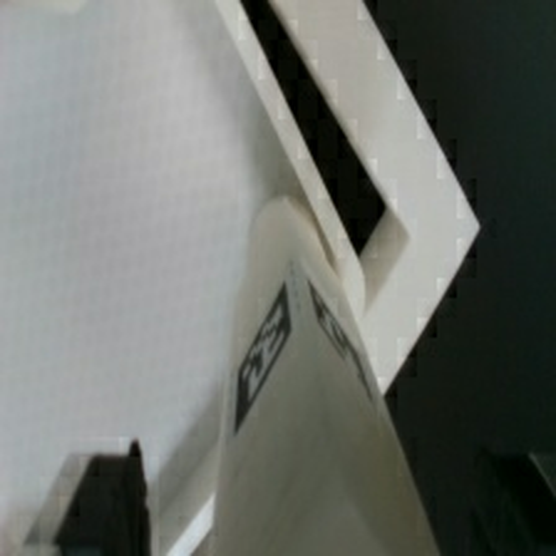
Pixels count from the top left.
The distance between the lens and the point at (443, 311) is 194 millimeters.
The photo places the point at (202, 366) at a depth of 185 millimeters.
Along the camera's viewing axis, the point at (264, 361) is 96 millimeters out.
